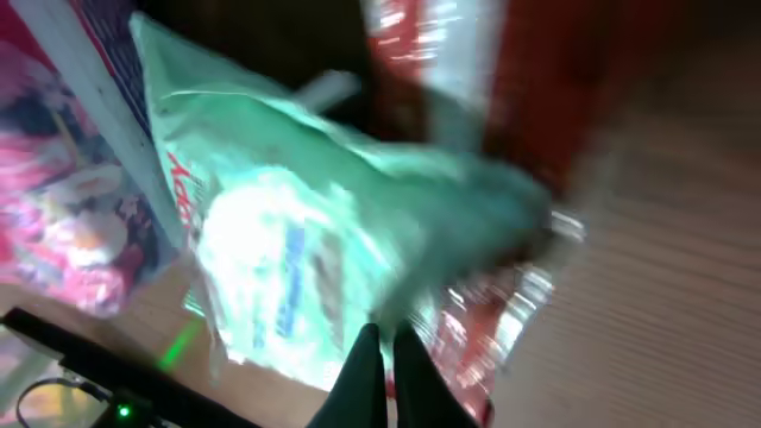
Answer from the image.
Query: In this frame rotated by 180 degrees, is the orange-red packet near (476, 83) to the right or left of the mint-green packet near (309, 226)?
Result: left
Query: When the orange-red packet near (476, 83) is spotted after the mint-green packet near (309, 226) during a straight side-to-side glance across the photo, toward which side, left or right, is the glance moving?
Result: right
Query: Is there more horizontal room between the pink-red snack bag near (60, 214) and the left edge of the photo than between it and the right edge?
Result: no
